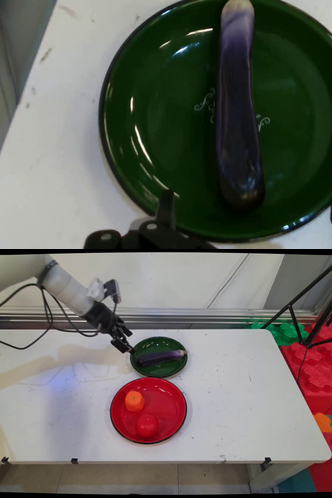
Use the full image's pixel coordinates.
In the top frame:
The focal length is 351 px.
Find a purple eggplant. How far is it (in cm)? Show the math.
Location: (237, 126)
Edge pixels: (215, 104), (253, 102)
Size in the image = √((253 − 215)² + (104 − 102)²) = 38 px
True size ≈ 3.2 cm
Distance from the camera = focal length × true size ÷ size in the image = 351 × 3.2 ÷ 38 = 29.6 cm
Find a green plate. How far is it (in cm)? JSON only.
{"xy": [158, 132], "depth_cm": 32.5}
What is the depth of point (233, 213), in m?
0.290
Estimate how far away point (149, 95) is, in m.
0.335
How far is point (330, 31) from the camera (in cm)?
34.8
